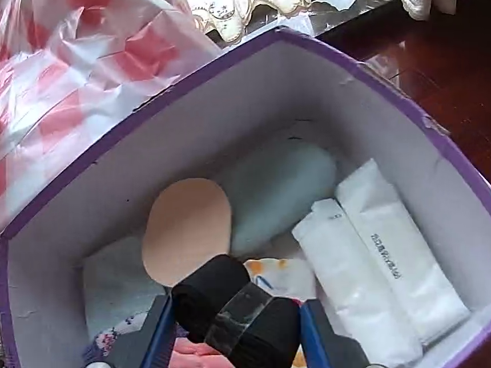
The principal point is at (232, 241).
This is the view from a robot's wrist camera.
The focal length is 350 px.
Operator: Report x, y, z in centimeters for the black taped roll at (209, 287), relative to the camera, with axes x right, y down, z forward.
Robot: (-0.9, 2.3, 11.7)
